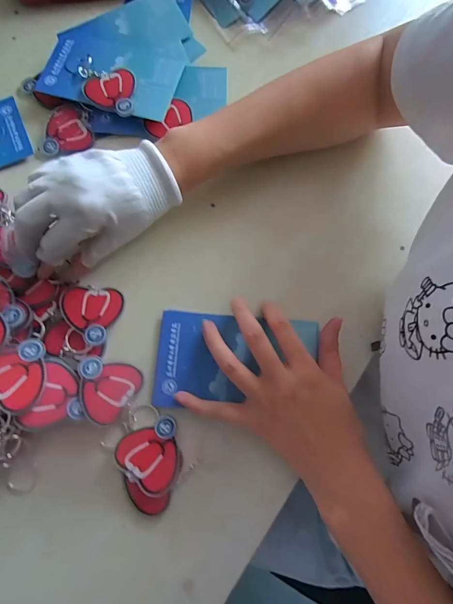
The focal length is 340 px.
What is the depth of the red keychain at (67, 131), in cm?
34.4
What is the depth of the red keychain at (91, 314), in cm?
29.8
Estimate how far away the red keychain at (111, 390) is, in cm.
27.7
